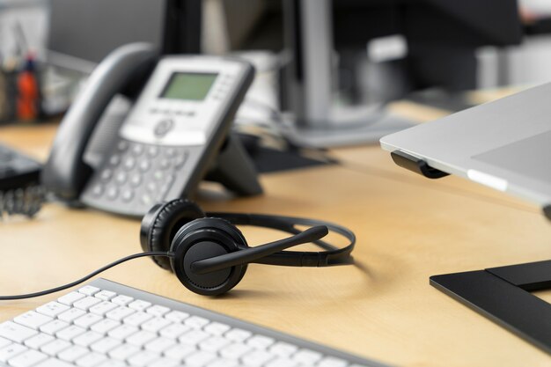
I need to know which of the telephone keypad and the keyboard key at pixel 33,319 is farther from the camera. The telephone keypad is more distant.
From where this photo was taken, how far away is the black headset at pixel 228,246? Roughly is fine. It's 0.78 m away.
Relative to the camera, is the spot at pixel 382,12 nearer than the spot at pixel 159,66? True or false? false
